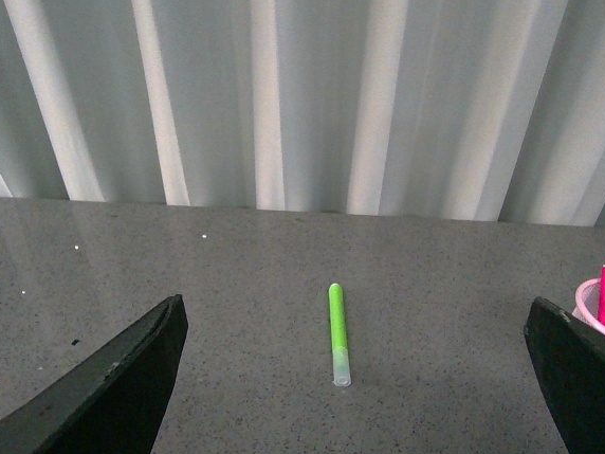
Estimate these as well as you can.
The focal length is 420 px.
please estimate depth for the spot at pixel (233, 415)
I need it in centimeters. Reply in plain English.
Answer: The range from the camera to the spot at pixel (233, 415) is 37.0 cm.
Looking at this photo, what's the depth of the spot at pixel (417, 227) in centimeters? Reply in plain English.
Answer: Measured from the camera, the spot at pixel (417, 227) is 66.1 cm away.
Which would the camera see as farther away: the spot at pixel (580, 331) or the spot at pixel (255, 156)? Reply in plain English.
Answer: Seen from the camera, of the spot at pixel (580, 331) and the spot at pixel (255, 156) the further one is the spot at pixel (255, 156).
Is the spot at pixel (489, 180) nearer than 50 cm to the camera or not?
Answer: No.
